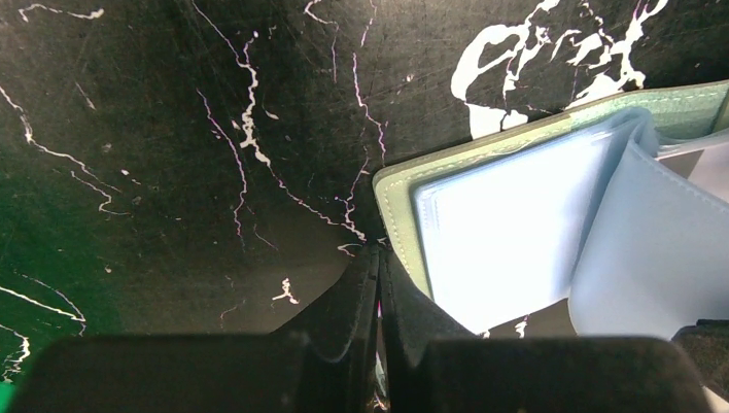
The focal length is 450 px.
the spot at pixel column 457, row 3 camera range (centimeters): 9.3
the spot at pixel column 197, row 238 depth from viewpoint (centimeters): 12.7
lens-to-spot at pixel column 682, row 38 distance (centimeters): 11.2
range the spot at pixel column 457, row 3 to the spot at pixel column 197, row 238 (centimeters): 9.1
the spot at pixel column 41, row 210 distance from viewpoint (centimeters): 10.9
